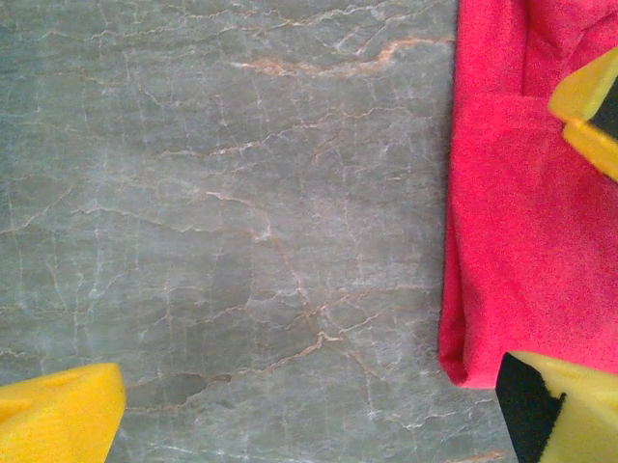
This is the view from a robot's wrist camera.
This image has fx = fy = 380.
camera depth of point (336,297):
220 mm
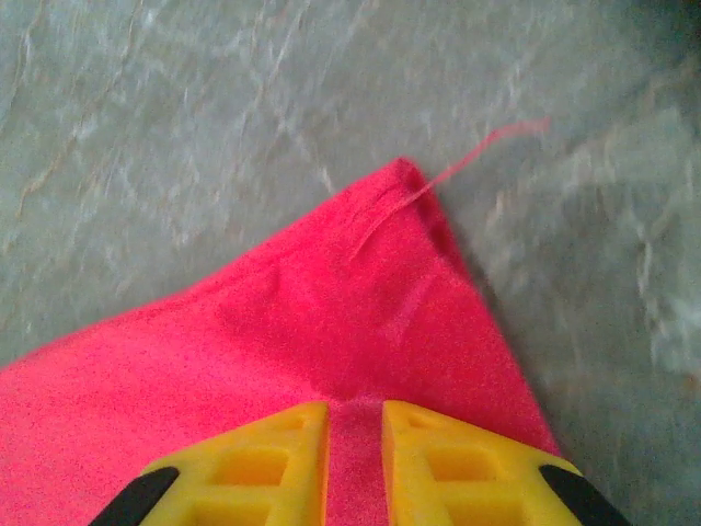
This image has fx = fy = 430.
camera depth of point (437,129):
89 mm
